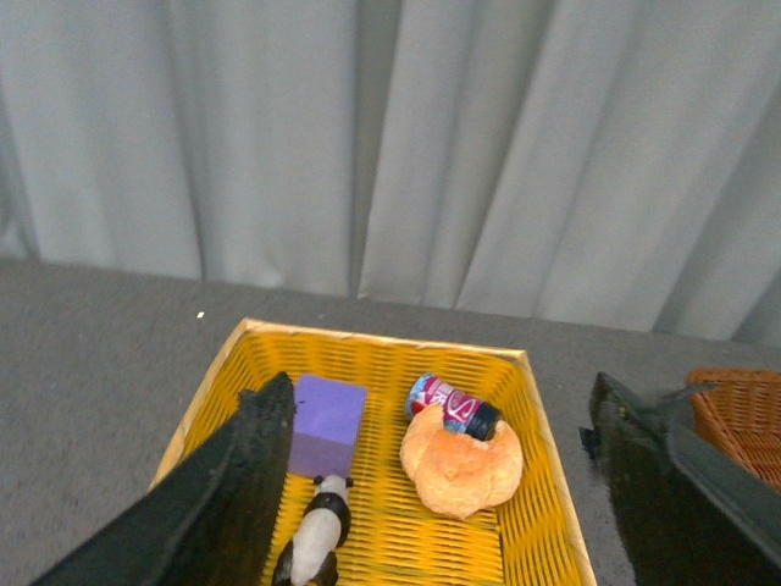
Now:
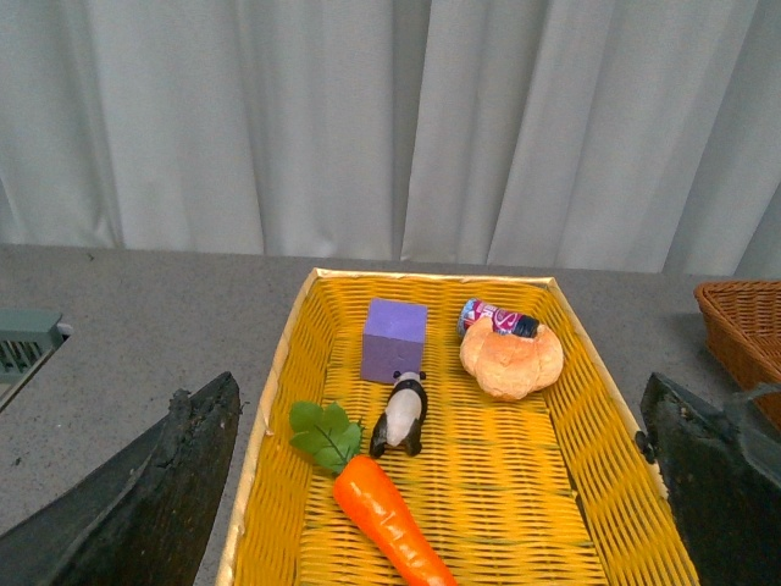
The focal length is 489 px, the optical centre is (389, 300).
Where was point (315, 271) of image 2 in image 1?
[245, 322]
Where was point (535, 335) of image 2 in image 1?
[491, 436]
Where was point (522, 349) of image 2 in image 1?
[473, 459]
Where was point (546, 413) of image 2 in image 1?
[495, 532]
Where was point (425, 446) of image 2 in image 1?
[342, 575]
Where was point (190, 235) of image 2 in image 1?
[116, 251]
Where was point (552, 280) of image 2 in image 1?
[522, 353]
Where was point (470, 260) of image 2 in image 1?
[437, 303]
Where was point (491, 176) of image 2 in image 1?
[466, 214]
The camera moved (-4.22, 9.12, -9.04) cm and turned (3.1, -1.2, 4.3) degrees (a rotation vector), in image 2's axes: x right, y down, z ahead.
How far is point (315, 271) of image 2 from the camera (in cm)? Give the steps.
Match in image 1: (245, 322)
Lens distortion: small
With the camera's turn undone = (245, 322) rotated by (-3.1, 1.2, -4.3) degrees = (258, 359)
Parallax in y = 359 - 271 = 88 px
Pixels from centre = 359 - 300 = 59 px
Depth = (focal length · move down - pixels from centre · move ahead) / parallax = (489 · 9.12 - 59 · (-9.04)) / 88 = (4459.68 - (-533.36)) / 88 = 4993.04 / 88 = 56.7 cm
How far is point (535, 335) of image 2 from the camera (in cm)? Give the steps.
Match in image 1: (491, 436)
Lens distortion: small
With the camera's turn undone = (491, 436) rotated by (-3.1, 1.2, -4.3) degrees = (515, 457)
Parallax in y = 457 - 335 = 122 px
Pixels from centre = 457 - 300 = 157 px
Depth = (focal length · move down - pixels from centre · move ahead) / parallax = (489 · 9.12 - 157 · (-9.04)) / 122 = (4459.68 - (-1419.28)) / 122 = 5878.96 / 122 = 48.2 cm
